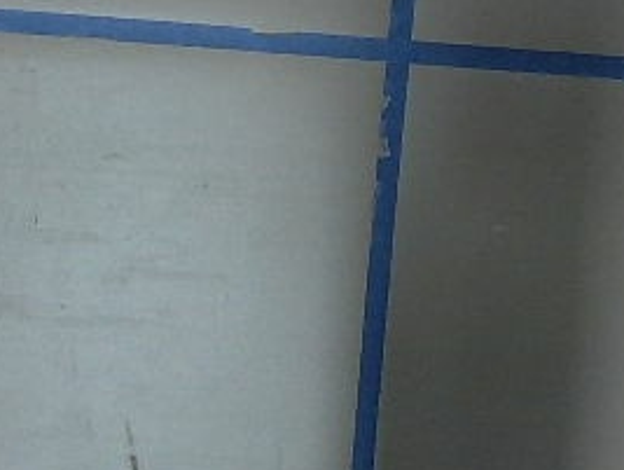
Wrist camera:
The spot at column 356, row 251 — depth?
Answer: 48.1 cm
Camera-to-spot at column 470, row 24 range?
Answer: 46.2 cm
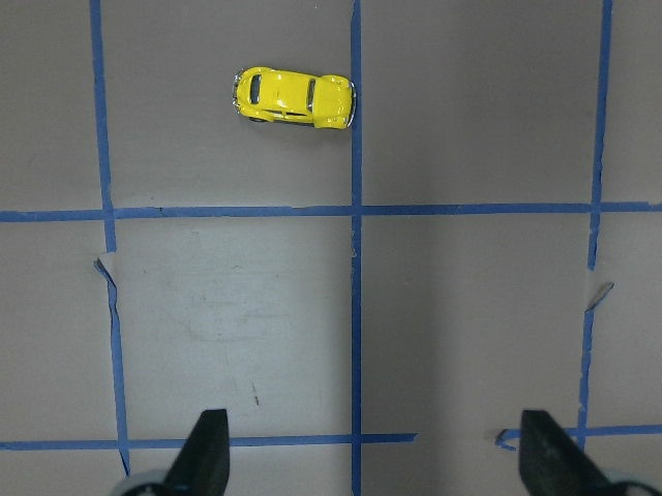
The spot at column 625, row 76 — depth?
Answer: 46.9 cm
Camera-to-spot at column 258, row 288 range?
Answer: 48.3 cm
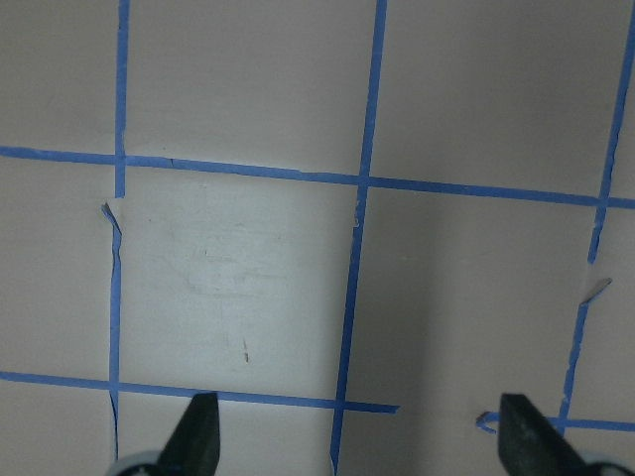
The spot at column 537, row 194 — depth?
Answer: 46.2 cm
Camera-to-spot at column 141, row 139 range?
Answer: 45.4 cm
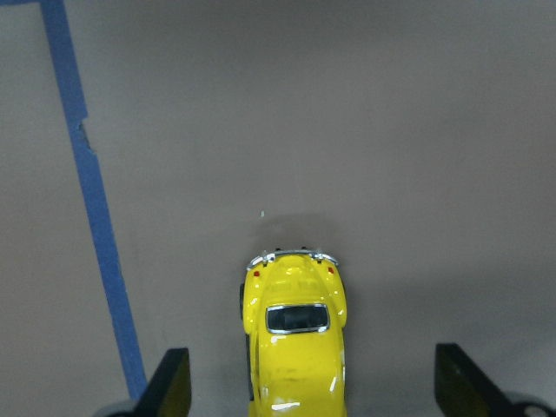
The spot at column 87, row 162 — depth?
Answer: 18.6 cm
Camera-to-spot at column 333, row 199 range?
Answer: 19.5 cm
